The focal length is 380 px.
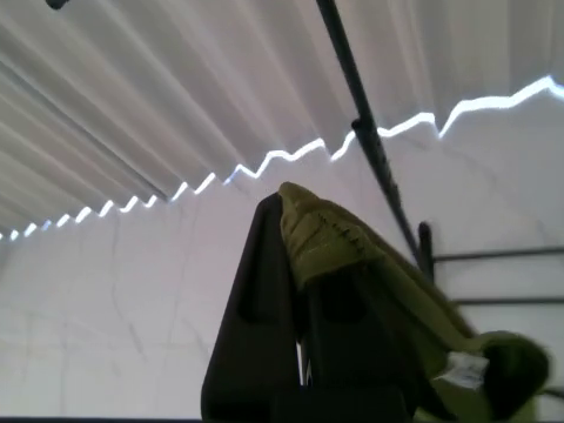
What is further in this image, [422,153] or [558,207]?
[422,153]

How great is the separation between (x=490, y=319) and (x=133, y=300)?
1395 mm

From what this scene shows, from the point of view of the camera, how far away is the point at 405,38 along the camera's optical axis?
3.960 feet

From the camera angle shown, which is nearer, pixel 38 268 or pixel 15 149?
pixel 15 149

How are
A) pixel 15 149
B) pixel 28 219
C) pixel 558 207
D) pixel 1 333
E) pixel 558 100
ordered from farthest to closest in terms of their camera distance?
pixel 28 219, pixel 1 333, pixel 15 149, pixel 558 100, pixel 558 207

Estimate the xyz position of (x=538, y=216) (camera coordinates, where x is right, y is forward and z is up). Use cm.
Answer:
(75.4, 116.7, -1.6)

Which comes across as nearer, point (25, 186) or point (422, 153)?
point (422, 153)

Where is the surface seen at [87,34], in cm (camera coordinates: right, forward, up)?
(-63.9, 119.4, 58.3)

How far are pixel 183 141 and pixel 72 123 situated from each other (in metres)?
0.474

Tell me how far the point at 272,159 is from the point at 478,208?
86.2 cm

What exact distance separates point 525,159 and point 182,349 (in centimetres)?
137.6

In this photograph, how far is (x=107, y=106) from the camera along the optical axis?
4.783 ft

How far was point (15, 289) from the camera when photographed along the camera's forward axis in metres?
2.085

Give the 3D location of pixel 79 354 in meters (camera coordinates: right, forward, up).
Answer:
(-0.919, 1.641, -0.649)

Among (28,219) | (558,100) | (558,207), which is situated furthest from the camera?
(28,219)

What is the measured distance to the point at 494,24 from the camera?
116.4cm

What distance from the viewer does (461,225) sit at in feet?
4.106

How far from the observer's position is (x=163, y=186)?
1.885m

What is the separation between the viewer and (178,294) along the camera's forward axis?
1599mm

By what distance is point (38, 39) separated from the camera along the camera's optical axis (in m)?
1.215

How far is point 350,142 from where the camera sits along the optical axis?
159.4 centimetres

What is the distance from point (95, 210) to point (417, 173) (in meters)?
1.726

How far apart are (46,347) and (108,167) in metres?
0.932
